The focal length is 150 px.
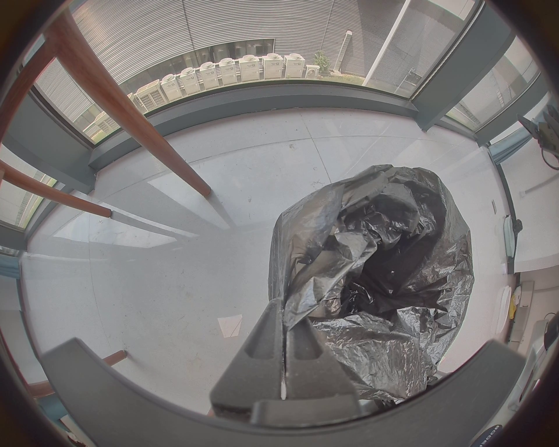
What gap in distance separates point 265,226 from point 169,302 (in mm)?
293

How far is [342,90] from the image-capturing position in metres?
0.41

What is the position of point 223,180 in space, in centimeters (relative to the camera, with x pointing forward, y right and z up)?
(35.7, -13.8, 10.7)

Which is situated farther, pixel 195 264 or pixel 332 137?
pixel 332 137

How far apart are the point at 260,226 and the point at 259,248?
5.0 cm

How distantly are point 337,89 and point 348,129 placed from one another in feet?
0.58

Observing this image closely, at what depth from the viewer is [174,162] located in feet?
0.64

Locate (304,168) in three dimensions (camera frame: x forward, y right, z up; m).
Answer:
(0.381, 0.067, 0.144)

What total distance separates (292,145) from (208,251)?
0.35 metres

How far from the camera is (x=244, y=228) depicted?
0.34 metres

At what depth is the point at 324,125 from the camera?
424mm

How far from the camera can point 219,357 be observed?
0.26 m

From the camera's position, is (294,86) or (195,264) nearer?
(195,264)

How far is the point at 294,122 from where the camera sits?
16.33 inches

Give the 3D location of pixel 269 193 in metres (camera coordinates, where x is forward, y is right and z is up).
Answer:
(0.359, -0.023, 0.073)

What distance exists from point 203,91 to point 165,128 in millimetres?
166

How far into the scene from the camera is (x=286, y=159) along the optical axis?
0.38 m

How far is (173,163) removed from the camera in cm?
19.5

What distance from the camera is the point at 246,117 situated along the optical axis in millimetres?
406

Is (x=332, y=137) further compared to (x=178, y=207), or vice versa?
(x=332, y=137)

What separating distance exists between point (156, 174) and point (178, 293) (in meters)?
0.33
